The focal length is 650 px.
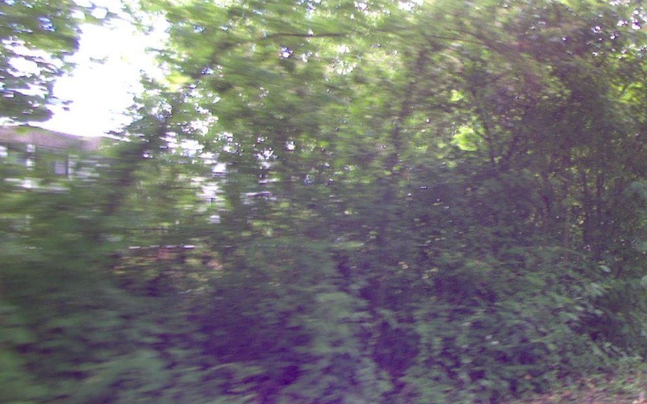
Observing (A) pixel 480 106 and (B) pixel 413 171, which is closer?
(B) pixel 413 171

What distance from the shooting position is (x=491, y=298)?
17.6 ft

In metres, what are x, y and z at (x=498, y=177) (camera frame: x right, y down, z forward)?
(1.50, -0.20, 5.49)

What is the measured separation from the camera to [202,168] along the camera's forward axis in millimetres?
4442

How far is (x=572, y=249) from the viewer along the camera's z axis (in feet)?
22.0

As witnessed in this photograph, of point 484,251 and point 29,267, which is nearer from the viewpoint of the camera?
point 29,267

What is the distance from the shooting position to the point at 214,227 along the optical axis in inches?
175

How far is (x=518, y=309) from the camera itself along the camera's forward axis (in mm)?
5063

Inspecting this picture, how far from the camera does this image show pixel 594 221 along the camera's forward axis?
22.6 ft

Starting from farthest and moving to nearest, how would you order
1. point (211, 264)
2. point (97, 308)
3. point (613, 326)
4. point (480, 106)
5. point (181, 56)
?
point (613, 326), point (480, 106), point (211, 264), point (181, 56), point (97, 308)

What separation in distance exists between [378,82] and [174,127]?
5.43ft

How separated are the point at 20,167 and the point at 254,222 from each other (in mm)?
1572

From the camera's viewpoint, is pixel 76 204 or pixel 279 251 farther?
pixel 279 251

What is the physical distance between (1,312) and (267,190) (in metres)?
1.86

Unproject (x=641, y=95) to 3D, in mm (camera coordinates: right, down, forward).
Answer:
(3214, -1034, 6449)

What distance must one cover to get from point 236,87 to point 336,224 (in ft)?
3.68

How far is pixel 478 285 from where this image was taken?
5.34 m

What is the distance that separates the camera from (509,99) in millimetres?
5999

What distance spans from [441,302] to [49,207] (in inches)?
107

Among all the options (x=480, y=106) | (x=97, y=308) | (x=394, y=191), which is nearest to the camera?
(x=97, y=308)

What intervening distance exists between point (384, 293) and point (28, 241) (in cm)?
243

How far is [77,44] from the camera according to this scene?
359cm

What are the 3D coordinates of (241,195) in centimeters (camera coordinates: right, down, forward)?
(-48, -4, 399)
